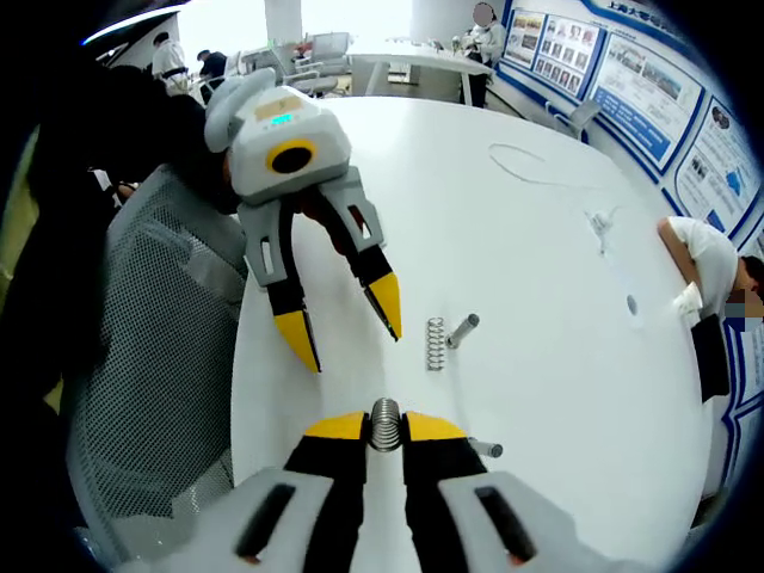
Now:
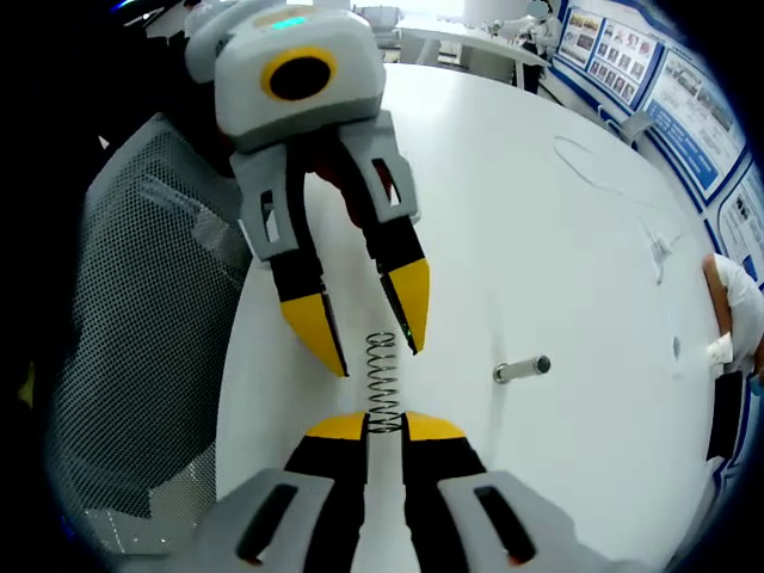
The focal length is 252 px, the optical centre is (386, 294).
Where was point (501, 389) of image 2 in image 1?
[455, 356]
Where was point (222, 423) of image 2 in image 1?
[235, 413]
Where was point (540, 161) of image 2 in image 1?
[474, 170]
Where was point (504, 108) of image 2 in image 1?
[442, 127]
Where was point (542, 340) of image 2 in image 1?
[484, 312]
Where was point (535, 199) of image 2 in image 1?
[469, 204]
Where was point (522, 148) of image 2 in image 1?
[457, 162]
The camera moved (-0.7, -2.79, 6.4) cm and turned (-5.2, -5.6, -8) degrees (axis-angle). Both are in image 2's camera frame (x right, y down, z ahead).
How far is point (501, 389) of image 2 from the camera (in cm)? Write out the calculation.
Match in image 1: (455, 356)
Lens distortion: too large to triangulate
Depth ≈ 17.4 cm
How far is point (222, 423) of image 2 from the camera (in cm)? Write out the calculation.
Match in image 1: (235, 413)
Lens distortion: too large to triangulate
Depth ≈ 15.6 cm
